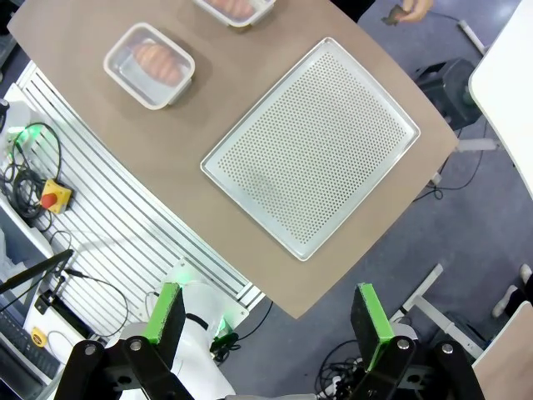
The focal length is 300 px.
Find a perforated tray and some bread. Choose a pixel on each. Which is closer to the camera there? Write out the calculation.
Perforated tray: at (311, 149), depth: about 62.5 cm
Bread: at (156, 58), depth: about 53.9 cm
Compare the depths: 53.9 < 62.5
Answer: bread
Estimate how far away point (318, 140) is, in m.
0.62
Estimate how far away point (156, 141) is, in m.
0.61
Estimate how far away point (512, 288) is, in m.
1.62
